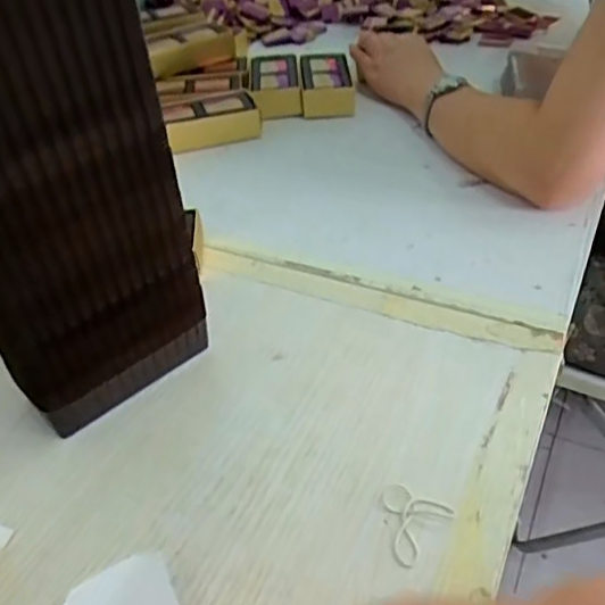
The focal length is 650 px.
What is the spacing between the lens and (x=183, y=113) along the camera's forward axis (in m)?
0.66

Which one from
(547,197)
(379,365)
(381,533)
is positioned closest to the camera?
(381,533)

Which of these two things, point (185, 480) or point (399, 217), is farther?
point (399, 217)

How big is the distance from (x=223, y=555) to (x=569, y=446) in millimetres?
1074

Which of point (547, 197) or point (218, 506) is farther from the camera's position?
point (547, 197)

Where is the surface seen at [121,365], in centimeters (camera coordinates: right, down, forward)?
(-10.7, 3.7, 38.1)

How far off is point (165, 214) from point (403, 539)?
0.686 ft

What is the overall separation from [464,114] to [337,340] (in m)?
0.28

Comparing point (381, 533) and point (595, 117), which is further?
point (595, 117)

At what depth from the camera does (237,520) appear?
332mm

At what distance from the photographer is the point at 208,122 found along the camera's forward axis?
63.9 cm

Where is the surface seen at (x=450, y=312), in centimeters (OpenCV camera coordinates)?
(10.1, 0.7, 44.1)

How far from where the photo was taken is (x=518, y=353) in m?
0.41

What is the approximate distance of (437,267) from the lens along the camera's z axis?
0.48 m

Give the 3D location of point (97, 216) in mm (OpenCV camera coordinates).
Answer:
(-103, -43, 325)

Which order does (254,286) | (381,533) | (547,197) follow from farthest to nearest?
(547,197)
(254,286)
(381,533)

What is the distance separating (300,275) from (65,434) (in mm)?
200

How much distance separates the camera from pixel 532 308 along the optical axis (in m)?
0.44

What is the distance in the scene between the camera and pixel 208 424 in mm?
380

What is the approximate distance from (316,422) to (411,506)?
0.08 m

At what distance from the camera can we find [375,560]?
309mm

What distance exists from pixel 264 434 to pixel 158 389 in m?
0.08

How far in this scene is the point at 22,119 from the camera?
0.28m
